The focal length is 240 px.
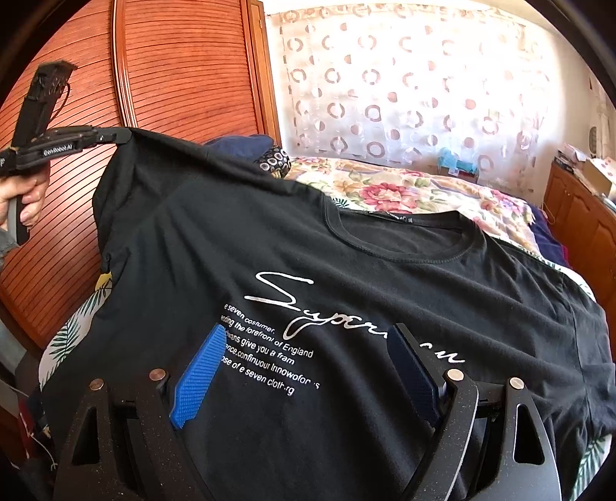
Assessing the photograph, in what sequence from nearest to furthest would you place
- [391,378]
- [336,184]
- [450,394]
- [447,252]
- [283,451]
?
[450,394]
[283,451]
[391,378]
[447,252]
[336,184]

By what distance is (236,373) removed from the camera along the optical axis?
15.7 centimetres

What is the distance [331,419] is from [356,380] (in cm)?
3.1

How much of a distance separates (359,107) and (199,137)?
1.334 metres

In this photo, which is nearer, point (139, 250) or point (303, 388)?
point (303, 388)

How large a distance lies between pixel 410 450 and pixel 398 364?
6.9 centimetres

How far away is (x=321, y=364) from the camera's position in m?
0.157

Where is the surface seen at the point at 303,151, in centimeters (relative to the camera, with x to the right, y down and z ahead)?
(-4.2, -91.3, 211.2)

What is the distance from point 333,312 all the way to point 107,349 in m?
0.234

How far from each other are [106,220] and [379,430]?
351mm

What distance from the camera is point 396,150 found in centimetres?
169.7

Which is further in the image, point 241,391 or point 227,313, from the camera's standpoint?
point 227,313

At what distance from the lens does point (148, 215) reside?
22.2cm

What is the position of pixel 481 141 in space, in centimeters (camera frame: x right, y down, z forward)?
(125.4, -81.3, 129.0)

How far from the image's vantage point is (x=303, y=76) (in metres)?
1.658

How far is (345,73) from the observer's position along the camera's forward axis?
1505mm

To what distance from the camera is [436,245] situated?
0.831 ft

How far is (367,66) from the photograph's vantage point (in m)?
1.389

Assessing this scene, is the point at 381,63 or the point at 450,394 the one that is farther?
the point at 381,63

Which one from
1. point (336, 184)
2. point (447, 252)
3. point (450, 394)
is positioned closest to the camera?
point (450, 394)

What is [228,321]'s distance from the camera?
0.628ft

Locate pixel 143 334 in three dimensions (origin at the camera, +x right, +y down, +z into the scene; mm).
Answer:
(-160, 79, 184)

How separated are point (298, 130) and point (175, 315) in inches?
84.16
